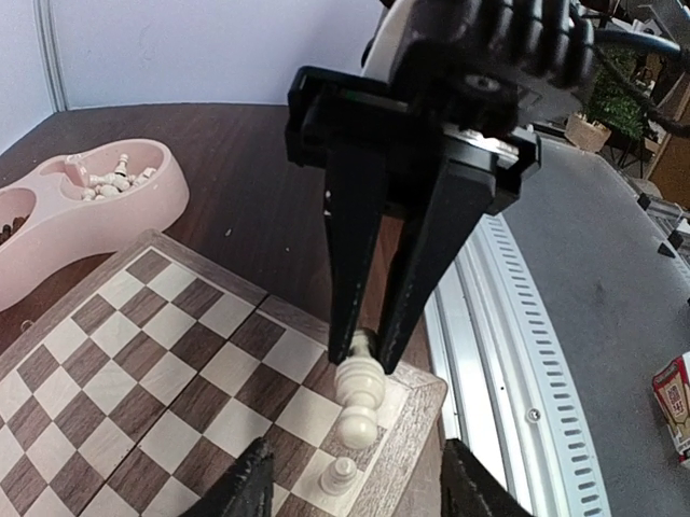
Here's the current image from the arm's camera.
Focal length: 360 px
Question: please estimate depth for pixel (167, 97)
(in inches)
Answer: about 24.5in

Question: Who is nearer to the camera, pixel (330, 441) or pixel (492, 284)?
Answer: pixel (330, 441)

Question: Who is nearer to the camera, pixel (514, 218) or pixel (660, 145)?
Answer: pixel (514, 218)

Question: What's nearer the camera in this picture, pixel (223, 178) or pixel (223, 22)?
Answer: pixel (223, 178)

Question: how far pixel (167, 97) from pixel (223, 22)
(in inches)
Answer: about 7.9in

Question: Measure how far pixel (660, 145) and pixel (330, 441) are from each other. (in inches)
Answer: about 124.8in

